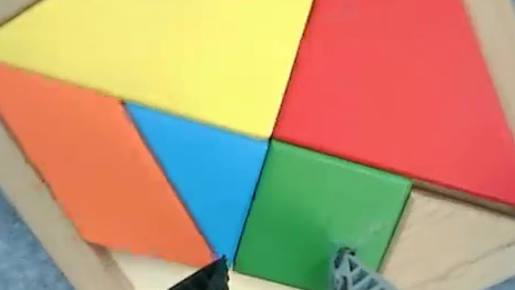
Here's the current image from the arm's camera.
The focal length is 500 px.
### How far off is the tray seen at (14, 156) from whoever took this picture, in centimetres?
Depth: 11.8 centimetres.

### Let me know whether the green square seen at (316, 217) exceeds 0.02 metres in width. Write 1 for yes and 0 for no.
1

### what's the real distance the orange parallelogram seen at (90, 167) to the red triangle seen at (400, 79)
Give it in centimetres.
Straight line: 7.4 centimetres.

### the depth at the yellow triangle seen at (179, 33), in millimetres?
It's about 108 millimetres away.

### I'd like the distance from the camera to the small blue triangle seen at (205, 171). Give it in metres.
That's 0.119 metres.

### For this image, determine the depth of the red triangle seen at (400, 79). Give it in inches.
Approximately 4.4 inches.

